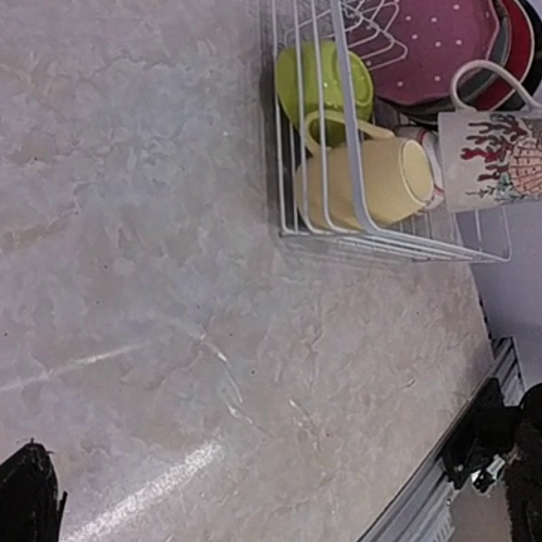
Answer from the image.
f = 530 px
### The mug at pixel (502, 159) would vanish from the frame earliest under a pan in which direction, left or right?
Left

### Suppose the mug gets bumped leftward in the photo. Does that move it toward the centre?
Yes

